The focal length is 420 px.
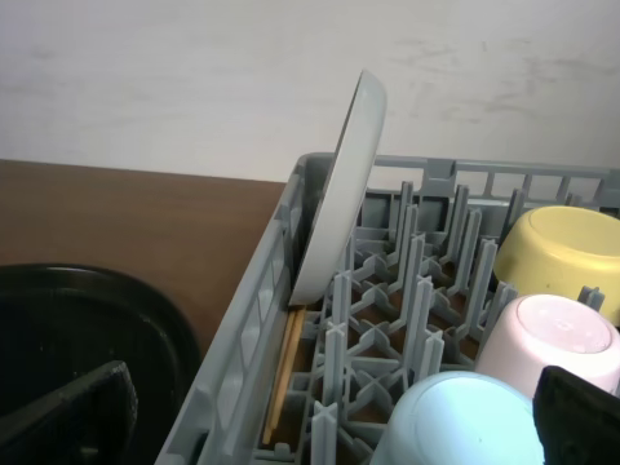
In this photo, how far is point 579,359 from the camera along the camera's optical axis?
0.187 meters

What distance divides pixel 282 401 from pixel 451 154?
0.464 metres

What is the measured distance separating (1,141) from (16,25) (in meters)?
0.197

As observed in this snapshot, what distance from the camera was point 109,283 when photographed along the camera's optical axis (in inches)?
15.75

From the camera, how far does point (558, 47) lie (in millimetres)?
526

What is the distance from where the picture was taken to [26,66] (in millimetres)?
647

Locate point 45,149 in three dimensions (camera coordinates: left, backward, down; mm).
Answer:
(435, -711, -138)

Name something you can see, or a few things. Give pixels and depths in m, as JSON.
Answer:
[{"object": "plate", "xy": [342, 182], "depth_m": 0.252}]

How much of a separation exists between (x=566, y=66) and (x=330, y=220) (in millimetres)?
482

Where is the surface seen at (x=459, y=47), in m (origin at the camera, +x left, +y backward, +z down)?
(-0.199, -0.544, -0.247)

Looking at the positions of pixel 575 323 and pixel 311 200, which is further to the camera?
pixel 311 200

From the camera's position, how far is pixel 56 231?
0.525 meters

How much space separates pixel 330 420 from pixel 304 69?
51.0cm

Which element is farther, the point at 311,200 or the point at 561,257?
the point at 311,200

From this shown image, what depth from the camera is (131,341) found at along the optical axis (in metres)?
0.351

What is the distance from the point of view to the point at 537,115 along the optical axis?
1.860ft

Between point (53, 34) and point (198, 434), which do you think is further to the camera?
point (53, 34)

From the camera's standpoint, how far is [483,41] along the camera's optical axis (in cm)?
53.7
